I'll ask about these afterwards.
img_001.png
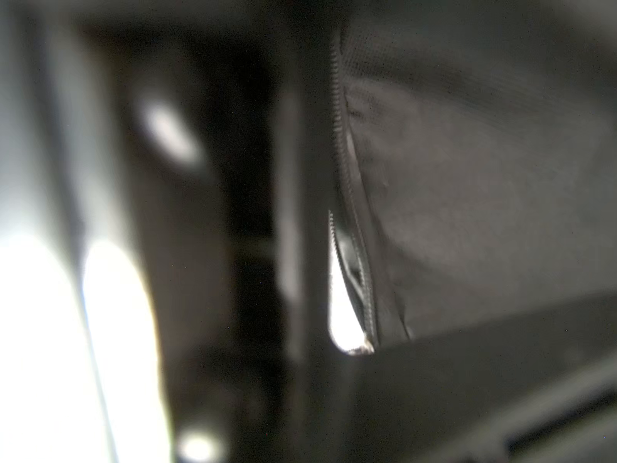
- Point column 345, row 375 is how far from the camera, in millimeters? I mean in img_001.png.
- Somewhere near 88 mm.
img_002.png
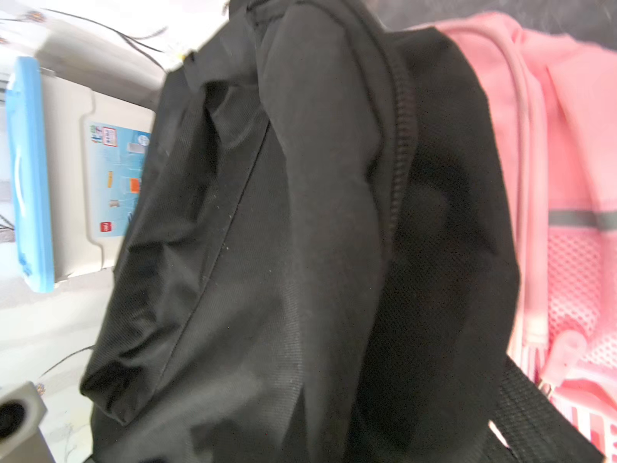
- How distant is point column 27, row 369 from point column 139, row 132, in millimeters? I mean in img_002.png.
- About 523 mm, straight-line.
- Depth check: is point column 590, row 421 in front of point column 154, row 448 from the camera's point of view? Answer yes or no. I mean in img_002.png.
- yes
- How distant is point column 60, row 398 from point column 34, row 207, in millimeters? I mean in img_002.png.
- It's about 455 mm.
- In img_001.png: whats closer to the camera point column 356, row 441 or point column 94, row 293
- Point column 356, row 441 is closer.
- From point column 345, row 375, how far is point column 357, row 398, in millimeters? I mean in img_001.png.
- About 8 mm.
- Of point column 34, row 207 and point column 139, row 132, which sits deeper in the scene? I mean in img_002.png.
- Point column 139, row 132 is the farther one.
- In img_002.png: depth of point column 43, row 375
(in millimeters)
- Its depth is about 600 mm.
